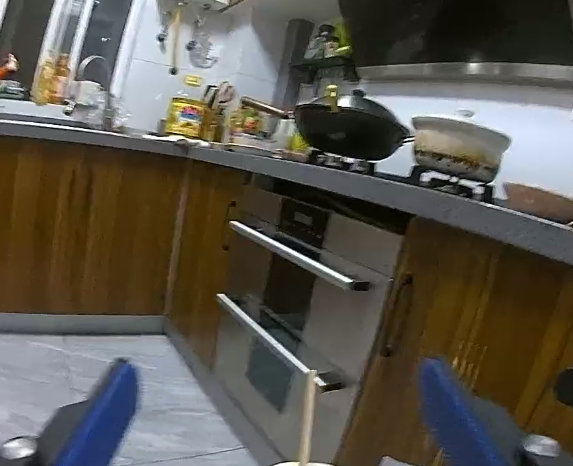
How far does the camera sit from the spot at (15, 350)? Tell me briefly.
Maybe 1195 millimetres.

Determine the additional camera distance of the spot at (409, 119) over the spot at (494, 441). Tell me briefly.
Depth difference is 1311 millimetres.

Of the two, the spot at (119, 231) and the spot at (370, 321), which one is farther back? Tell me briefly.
Farther: the spot at (119, 231)

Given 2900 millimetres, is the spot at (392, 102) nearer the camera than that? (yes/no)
Yes.

